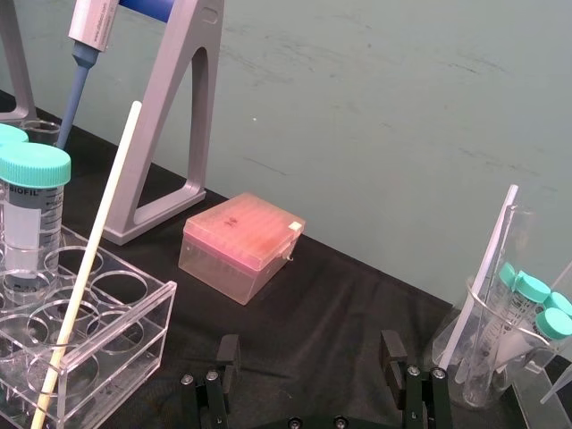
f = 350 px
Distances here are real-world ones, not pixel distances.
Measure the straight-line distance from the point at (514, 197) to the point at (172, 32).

0.338 meters

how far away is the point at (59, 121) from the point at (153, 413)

0.528 meters

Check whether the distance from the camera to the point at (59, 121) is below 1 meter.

yes

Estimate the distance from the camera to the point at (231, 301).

0.330 meters

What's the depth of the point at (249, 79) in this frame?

0.731 meters

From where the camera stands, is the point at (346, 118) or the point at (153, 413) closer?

the point at (153, 413)

